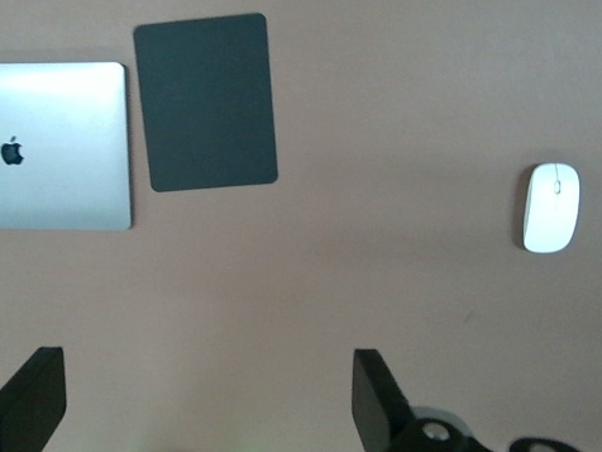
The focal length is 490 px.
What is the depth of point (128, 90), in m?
0.61
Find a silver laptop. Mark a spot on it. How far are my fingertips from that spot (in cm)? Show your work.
Where the fingertips would meet: pixel (208, 374), depth ≈ 16.4 cm
Silver laptop: pixel (9, 144), depth ≈ 62.3 cm
Ahead = object depth - fingertip depth = 62.3 - 16.4 = 45.9 cm
Right of the fingertips ≈ -28.3 cm
Down from the fingertips ≈ -11.8 cm
Total distance = sqrt(ahead^2 + right^2 + down^2) = sqrt(45.9^2 + (-28.3)^2 + (-11.8)^2) = 55.2 cm
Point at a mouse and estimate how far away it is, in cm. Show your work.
Pixel: (554, 190)
Edge pixels: (547, 252), (556, 164)
Span in the image = sqrt((556 - 547)^2 + (252 - 164)^2) = 88 px
Actual span ≈ 11.2 cm
Depth = focal length * actual span / span in the image = 490 * 11.2 / 88 = 62.4 cm
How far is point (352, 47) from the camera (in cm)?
58.9
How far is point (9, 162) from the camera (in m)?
0.63
